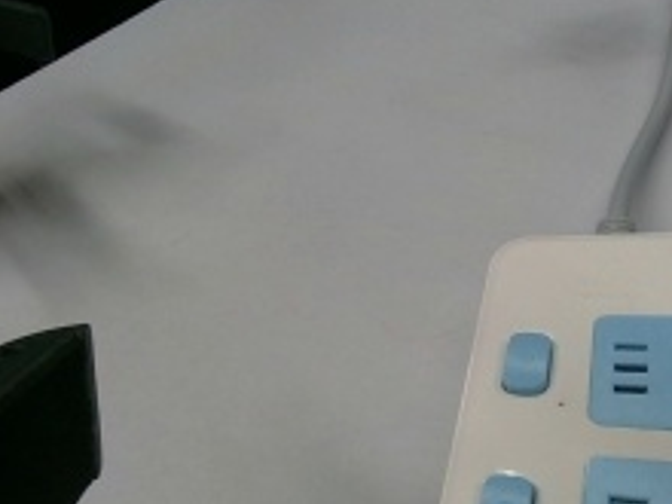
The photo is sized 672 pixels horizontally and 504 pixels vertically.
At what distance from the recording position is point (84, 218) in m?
0.36

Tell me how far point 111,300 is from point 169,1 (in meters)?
0.39

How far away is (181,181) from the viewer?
1.179ft

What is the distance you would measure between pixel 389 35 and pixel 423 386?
262mm

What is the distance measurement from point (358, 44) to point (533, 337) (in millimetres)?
283

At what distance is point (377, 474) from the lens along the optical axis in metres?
0.19

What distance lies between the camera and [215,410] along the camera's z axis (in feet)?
0.76

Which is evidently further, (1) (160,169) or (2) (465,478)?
(1) (160,169)

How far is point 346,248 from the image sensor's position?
0.27 metres

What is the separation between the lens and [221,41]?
490mm

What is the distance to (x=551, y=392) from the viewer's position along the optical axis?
0.529 ft

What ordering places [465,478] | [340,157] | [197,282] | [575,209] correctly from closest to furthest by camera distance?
[465,478] < [575,209] < [197,282] < [340,157]

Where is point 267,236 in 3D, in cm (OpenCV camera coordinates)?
(-3.0, -0.6, 29.7)

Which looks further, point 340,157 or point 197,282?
point 340,157

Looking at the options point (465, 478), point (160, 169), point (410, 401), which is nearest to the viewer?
point (465, 478)

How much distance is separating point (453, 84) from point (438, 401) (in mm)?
193

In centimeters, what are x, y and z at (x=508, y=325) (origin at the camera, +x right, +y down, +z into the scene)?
(4.8, 2.0, 18.2)

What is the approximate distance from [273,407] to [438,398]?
0.187ft

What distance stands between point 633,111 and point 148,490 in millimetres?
239

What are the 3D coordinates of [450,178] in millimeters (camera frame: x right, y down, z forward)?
(49, -31, 285)

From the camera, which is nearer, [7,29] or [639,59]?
[639,59]

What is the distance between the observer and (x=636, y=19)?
328mm

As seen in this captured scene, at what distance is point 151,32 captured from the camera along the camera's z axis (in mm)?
557
